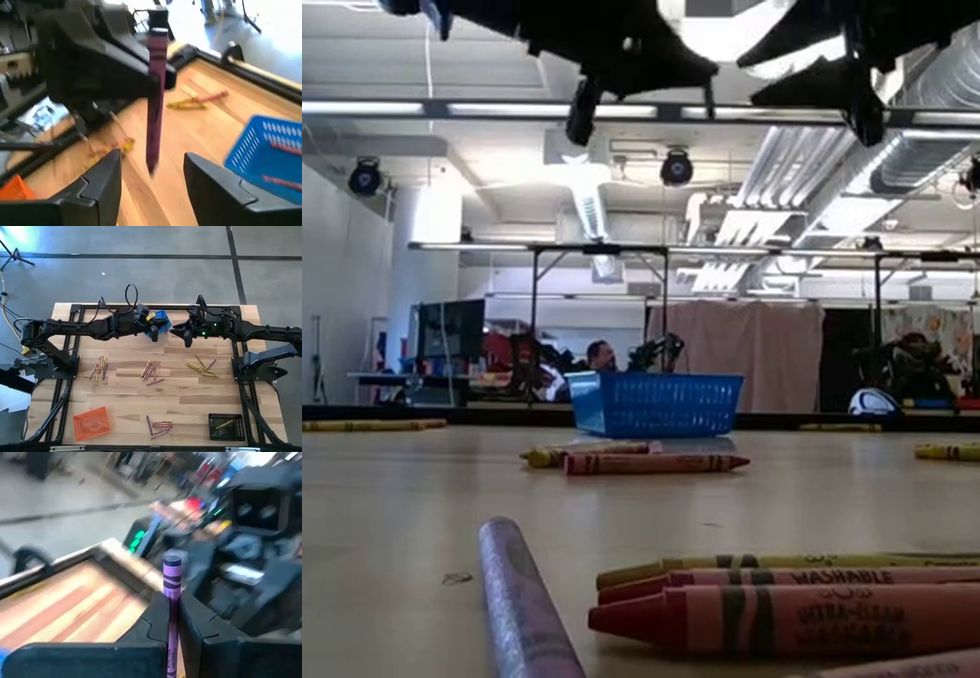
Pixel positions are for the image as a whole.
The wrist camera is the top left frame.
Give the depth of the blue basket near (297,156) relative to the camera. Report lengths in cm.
35.0
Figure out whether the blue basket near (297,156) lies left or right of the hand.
right
